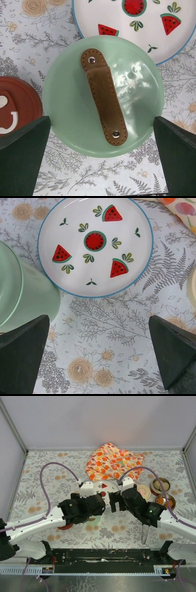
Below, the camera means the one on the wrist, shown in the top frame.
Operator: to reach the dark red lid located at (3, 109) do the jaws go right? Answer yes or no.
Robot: no
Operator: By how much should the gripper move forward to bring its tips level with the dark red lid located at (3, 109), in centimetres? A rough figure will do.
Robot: 9 cm
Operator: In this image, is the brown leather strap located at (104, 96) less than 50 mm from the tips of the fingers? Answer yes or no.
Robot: yes
